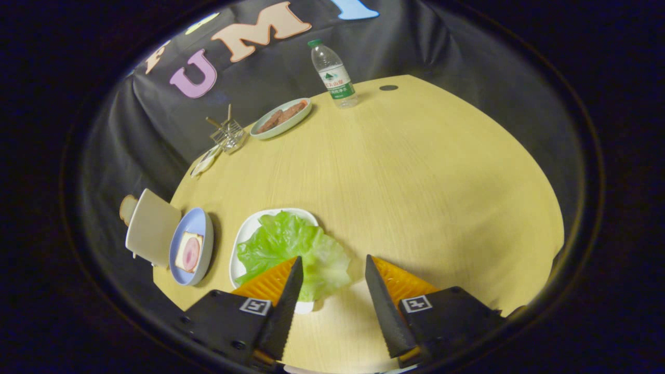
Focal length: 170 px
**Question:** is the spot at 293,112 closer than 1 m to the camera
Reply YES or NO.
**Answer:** YES

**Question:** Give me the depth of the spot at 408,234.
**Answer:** 0.168 m

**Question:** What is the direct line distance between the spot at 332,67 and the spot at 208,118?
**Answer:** 0.356 m

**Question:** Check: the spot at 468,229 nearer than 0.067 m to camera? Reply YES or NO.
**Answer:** NO

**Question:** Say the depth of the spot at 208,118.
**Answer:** 0.314 m

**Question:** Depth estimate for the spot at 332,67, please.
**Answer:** 0.294 m

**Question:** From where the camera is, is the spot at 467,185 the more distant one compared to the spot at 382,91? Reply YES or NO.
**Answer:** NO

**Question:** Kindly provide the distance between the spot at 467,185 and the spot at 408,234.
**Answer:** 0.109 m

